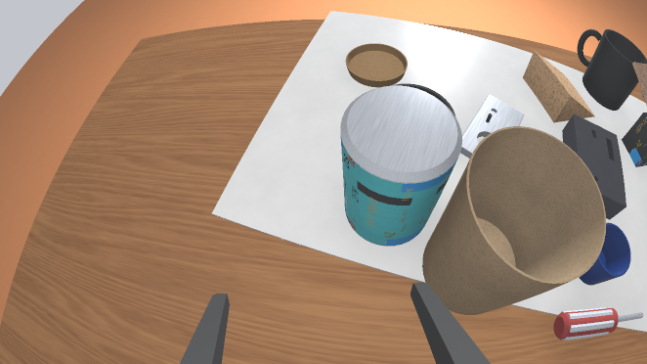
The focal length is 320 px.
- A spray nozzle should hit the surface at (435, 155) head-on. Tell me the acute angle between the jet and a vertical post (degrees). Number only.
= 0
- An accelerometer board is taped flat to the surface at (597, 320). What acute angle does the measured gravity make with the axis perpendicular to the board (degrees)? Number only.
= 7
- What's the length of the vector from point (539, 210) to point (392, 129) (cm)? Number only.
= 12.8
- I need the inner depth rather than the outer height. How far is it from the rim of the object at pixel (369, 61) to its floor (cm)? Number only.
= 0.9
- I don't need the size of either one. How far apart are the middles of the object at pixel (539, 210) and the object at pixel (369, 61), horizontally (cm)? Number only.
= 24.8
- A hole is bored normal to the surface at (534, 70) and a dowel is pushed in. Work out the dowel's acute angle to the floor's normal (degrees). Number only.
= 90
